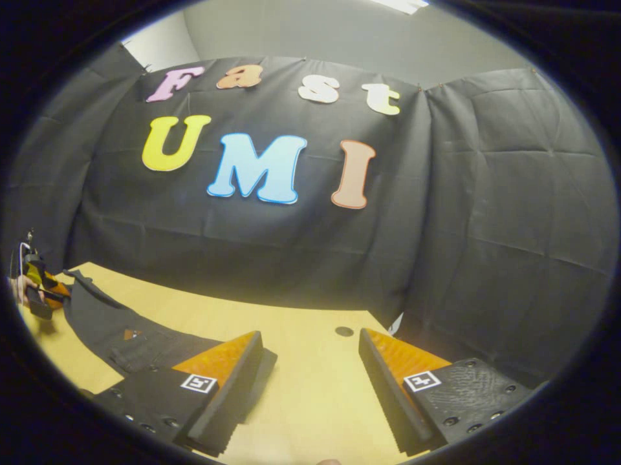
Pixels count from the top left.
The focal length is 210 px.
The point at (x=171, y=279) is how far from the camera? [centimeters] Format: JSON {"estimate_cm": 72.0}
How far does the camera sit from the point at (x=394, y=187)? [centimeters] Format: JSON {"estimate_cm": 89.9}
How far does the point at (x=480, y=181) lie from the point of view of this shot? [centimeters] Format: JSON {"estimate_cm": 66.1}
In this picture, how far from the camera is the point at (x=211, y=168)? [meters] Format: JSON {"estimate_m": 0.753}
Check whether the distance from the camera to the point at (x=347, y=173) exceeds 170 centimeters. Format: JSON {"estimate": false}
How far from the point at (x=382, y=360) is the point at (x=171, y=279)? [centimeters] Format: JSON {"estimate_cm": 88.2}
